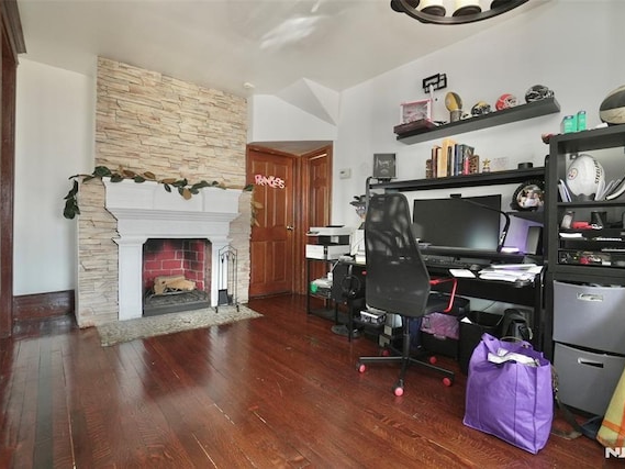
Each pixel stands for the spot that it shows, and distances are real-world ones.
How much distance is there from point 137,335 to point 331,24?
311cm

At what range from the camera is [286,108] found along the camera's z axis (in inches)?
164

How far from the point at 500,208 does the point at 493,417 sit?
1493 mm

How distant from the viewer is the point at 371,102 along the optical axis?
361 cm

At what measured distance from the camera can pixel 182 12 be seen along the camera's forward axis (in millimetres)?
2526

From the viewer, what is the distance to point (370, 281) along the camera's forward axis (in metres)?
2.09

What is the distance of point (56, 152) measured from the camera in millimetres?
3518

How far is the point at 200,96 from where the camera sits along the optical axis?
12.8 ft

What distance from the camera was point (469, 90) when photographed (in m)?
2.76

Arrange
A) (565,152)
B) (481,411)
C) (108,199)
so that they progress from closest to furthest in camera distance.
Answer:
1. (481,411)
2. (565,152)
3. (108,199)

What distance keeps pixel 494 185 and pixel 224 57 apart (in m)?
2.80

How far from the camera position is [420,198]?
10.1 feet

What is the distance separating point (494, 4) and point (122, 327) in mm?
3735

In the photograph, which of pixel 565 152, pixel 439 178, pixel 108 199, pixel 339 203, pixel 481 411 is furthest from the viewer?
pixel 339 203

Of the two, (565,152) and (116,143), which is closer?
(565,152)

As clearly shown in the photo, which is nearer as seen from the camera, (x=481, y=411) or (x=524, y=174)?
(x=481, y=411)

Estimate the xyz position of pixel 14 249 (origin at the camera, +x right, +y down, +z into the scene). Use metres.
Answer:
(-3.03, 0.16, 3.35)

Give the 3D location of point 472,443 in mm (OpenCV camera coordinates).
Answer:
(735, 955, 1447)

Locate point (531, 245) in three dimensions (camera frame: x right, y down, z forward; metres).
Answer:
(1.55, 0.08, 2.23)

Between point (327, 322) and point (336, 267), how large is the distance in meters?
0.67

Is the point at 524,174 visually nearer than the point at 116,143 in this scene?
Yes

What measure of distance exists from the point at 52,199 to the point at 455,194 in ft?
13.5

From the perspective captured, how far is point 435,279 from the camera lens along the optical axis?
1978 mm
